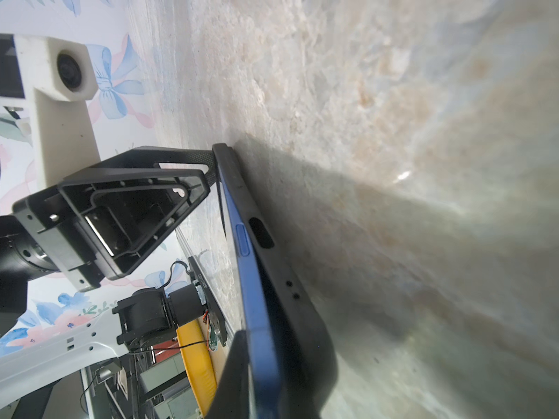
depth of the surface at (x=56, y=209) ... 5.2 in
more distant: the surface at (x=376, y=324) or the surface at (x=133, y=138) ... The surface at (x=133, y=138)
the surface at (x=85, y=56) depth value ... 5.8 in
